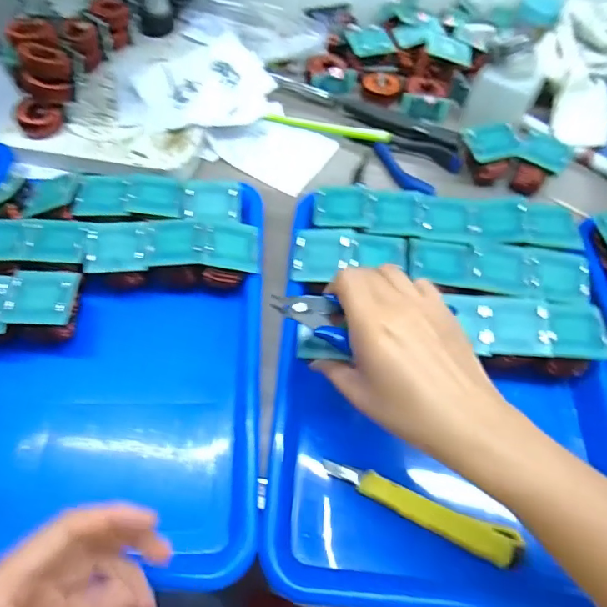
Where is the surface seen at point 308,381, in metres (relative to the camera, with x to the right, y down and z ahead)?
(0.003, 0.059, 0.362)

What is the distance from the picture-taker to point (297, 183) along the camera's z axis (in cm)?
51.0

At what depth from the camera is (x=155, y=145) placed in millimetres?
475

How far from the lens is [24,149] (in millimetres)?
473

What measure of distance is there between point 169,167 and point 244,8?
0.762 ft

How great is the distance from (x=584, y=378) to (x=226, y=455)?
27.6 cm

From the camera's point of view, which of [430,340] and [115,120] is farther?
[115,120]

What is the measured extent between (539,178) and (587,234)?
0.280ft

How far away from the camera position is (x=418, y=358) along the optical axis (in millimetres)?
254

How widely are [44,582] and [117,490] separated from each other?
0.114m

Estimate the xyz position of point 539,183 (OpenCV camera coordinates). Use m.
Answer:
(0.240, -0.123, 0.496)

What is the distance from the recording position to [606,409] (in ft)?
1.160

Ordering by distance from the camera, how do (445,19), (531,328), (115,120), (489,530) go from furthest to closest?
(445,19), (115,120), (531,328), (489,530)

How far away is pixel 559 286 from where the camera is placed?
1.257 feet

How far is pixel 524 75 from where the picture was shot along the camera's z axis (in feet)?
1.558

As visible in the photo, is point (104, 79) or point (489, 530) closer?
point (489, 530)

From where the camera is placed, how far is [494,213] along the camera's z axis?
417mm

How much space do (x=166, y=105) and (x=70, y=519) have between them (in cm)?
42.6

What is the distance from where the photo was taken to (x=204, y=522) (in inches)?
12.81

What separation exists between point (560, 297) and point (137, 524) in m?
0.337

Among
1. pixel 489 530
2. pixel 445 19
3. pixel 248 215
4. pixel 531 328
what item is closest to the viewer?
pixel 489 530

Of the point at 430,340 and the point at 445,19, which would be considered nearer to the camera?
the point at 430,340

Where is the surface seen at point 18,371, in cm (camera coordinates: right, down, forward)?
(-23.4, 5.6, 38.3)
